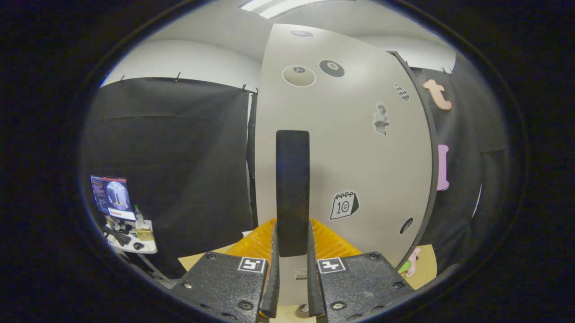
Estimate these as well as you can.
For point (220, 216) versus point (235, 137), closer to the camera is point (220, 216).
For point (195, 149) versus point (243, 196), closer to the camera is point (195, 149).
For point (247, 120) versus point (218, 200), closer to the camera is point (218, 200).
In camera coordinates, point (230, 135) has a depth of 1157mm.
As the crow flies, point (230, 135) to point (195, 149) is 351mm.
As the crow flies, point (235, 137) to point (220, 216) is 785mm.
